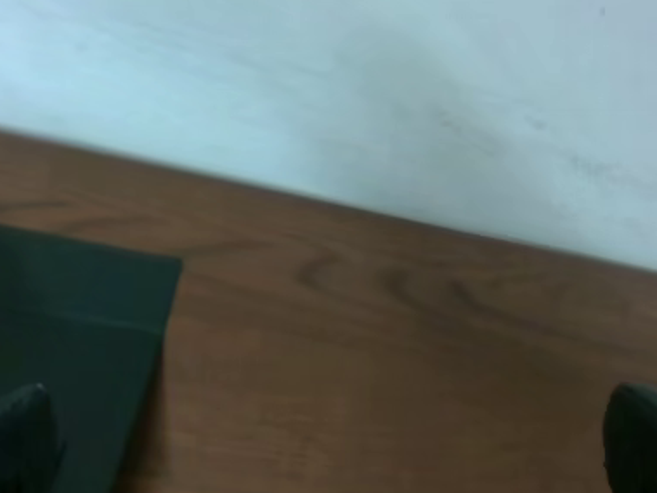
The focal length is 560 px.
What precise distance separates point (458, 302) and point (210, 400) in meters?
0.273

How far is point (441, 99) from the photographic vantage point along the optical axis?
1.716 ft

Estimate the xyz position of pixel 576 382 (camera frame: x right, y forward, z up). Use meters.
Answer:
(0.255, 0.587, -0.140)

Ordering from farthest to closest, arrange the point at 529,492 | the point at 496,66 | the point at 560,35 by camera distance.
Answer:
the point at 529,492 > the point at 496,66 > the point at 560,35

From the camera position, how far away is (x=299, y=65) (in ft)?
1.671

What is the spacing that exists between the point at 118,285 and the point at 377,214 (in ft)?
0.933

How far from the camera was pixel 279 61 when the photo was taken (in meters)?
0.508

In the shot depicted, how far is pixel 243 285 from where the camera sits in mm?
561

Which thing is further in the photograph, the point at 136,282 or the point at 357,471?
the point at 136,282

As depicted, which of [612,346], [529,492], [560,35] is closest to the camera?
[560,35]

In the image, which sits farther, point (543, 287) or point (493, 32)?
point (543, 287)

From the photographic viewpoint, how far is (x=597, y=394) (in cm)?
58.6

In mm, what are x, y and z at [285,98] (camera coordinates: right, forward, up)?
(-42, 542, 145)

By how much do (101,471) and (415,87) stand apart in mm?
407

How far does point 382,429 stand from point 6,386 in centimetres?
31.7

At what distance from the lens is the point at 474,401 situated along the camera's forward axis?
1.816 feet

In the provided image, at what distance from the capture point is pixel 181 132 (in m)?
0.591

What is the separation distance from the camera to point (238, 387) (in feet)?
1.679

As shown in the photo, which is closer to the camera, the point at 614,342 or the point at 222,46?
the point at 222,46

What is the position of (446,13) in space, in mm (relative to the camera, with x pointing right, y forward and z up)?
(97, 456, 193)

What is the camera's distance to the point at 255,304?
1.814 ft

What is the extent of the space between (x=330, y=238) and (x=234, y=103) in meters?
0.173

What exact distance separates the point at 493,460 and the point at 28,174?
53.6 centimetres
